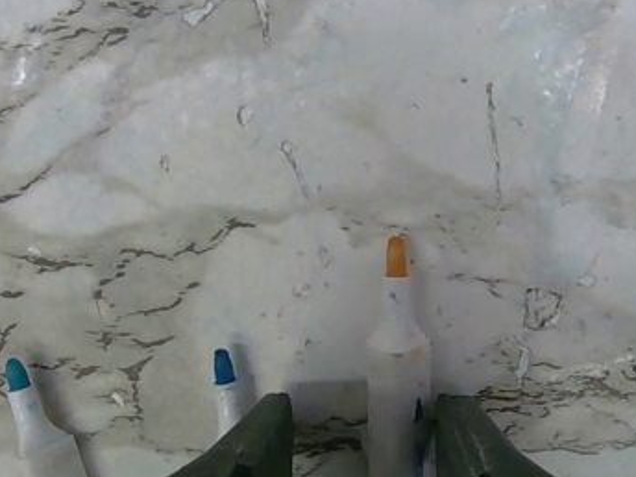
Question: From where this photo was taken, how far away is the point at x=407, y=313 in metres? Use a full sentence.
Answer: Relative to the camera, the point at x=407, y=313 sits at a depth of 0.144 meters.

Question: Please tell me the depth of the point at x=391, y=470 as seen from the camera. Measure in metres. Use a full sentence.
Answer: The distance from the camera to the point at x=391, y=470 is 0.144 meters.

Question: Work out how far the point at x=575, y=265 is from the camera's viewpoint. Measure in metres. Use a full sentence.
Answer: Along the camera's viewing axis, the point at x=575, y=265 is 0.138 meters out.

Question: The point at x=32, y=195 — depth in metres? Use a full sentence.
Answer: The depth of the point at x=32, y=195 is 0.155 meters.

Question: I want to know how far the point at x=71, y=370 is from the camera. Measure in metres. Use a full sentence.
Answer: The point at x=71, y=370 appears at a camera distance of 0.160 meters.

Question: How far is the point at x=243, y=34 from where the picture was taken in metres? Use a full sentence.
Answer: The z-distance from the camera to the point at x=243, y=34 is 0.143 meters.

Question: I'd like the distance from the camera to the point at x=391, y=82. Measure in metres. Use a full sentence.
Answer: The camera sees the point at x=391, y=82 at a depth of 0.140 meters.

